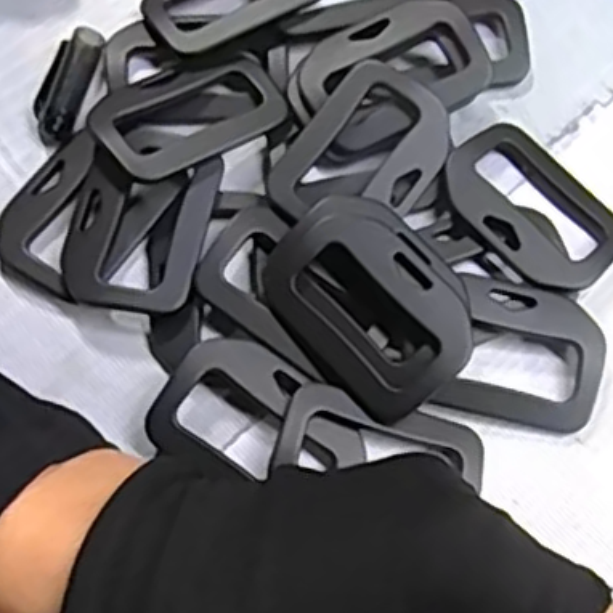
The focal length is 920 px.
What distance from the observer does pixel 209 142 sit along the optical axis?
29.3 centimetres

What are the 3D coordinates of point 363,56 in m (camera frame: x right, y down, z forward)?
(0.019, -0.082, 0.303)

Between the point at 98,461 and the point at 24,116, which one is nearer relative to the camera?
the point at 98,461

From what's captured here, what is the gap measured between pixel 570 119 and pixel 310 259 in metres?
0.11

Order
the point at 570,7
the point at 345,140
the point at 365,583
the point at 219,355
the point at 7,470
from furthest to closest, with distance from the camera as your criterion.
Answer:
the point at 570,7 → the point at 345,140 → the point at 219,355 → the point at 7,470 → the point at 365,583

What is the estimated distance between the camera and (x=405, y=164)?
0.948 feet

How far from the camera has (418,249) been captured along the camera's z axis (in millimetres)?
279

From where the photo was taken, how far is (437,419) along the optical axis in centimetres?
27.1

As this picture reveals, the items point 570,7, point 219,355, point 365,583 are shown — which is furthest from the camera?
point 570,7

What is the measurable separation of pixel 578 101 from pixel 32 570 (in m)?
0.23

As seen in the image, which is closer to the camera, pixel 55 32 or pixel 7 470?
pixel 7 470

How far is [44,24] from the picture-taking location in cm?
32.5

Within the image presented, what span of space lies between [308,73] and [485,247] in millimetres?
83

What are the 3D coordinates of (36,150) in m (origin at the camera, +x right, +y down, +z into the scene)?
(-0.088, -0.051, 0.306)

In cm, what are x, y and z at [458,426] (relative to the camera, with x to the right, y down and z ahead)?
(4.5, 3.6, 27.2)

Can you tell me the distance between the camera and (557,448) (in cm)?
27.3

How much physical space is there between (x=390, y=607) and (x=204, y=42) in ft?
0.66

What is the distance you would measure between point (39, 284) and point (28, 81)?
7.4 centimetres

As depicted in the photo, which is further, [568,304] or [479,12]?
[479,12]

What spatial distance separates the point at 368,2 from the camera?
316mm

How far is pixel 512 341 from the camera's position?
283 millimetres

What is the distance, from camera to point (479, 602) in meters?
0.18

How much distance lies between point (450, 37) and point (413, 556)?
0.617 feet
